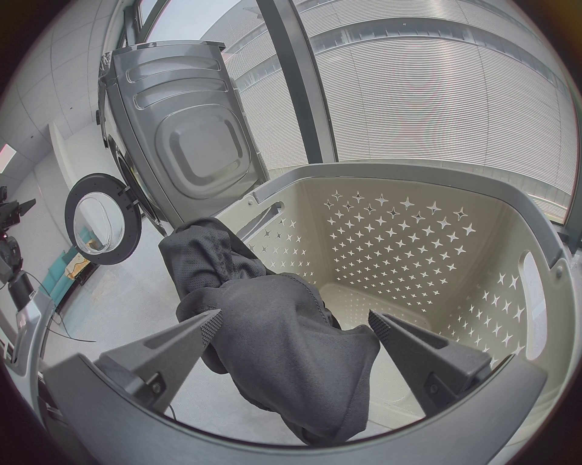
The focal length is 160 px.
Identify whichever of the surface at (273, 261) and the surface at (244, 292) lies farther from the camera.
the surface at (273, 261)

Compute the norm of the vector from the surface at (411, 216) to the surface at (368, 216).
roughly 7.1 cm

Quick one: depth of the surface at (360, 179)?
roughly 23.1 cm

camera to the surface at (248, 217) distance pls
roughly 24.5 cm

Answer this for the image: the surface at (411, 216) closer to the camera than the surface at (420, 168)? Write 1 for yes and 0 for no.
0

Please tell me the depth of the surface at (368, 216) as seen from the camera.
roughly 25.7 cm

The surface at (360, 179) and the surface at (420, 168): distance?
roughly 9.2 cm

